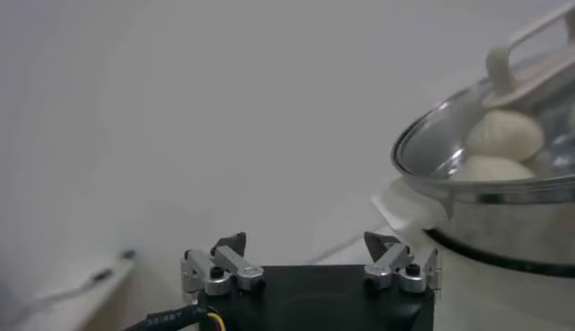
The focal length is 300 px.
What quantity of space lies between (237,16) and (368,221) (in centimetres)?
45.7

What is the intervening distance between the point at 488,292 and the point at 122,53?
0.60 metres

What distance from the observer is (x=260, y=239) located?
607mm

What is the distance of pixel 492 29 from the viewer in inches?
20.58

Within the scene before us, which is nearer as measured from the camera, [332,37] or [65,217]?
[332,37]

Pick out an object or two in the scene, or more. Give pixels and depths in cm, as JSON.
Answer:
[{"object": "lid", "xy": [439, 135], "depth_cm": 34.4}, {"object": "steamer", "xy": [503, 225], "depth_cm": 19.8}]

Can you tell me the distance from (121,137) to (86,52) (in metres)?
0.15

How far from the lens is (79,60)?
497 mm

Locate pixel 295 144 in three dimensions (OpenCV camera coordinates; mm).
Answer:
(9, -45, 559)

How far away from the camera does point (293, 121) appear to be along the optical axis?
54.7 cm

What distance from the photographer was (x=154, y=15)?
484mm

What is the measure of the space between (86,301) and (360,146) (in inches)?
22.81

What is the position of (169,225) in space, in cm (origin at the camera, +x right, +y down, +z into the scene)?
(-24.2, 11.4, 58.7)

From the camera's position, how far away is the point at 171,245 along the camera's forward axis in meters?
0.60

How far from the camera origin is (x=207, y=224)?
59.1 centimetres

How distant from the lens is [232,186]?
574mm

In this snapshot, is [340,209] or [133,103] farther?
[340,209]

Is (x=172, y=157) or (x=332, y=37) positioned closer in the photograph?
(x=332, y=37)
